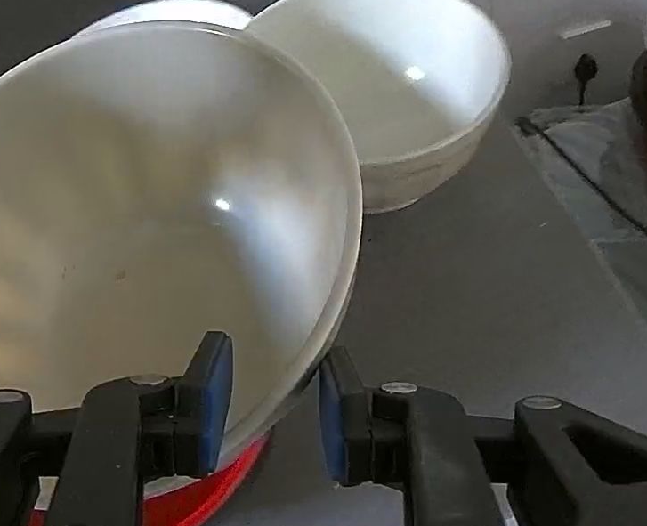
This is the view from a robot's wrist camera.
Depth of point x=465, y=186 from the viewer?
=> 15 in
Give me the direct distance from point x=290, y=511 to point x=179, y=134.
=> 7 in
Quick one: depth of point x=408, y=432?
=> 3 in
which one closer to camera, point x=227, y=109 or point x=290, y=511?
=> point x=227, y=109
